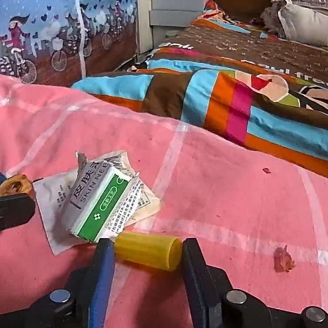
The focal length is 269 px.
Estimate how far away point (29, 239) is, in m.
0.13
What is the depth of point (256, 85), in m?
0.48
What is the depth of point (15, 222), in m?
0.14
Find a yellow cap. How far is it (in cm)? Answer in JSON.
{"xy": [148, 251], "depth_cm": 11.0}
